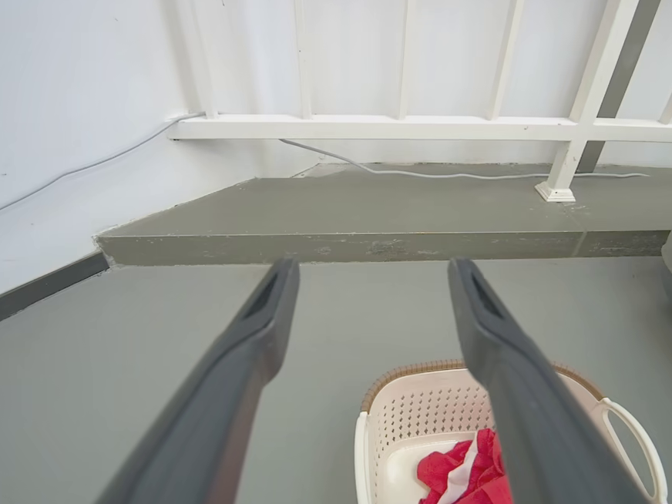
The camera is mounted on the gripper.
Please tell me the depth of point (377, 350) as seen from the camera. Use m. No need to be exact. -> 0.63 m
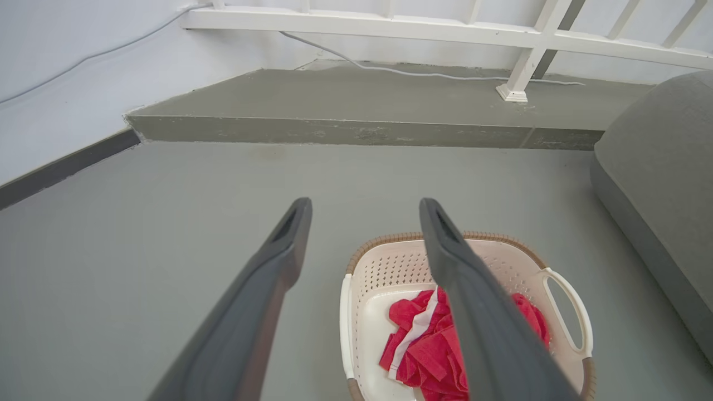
Please tell me the depth of point (408, 320) as seen from the camera. Use m. No need to be exact. -> 0.42 m
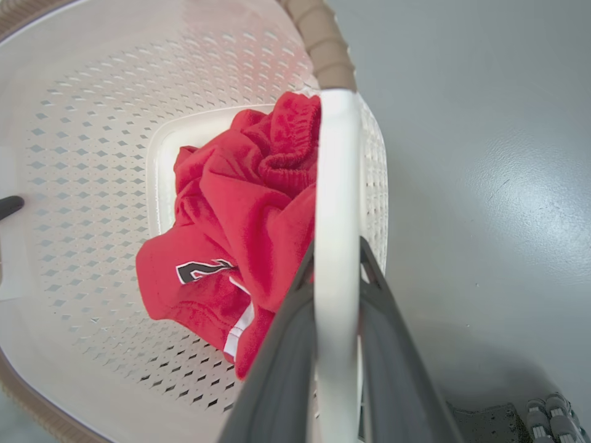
Please tell me the depth of point (148, 232) as seen from the camera. Use m. No need to be exact. -> 0.29 m
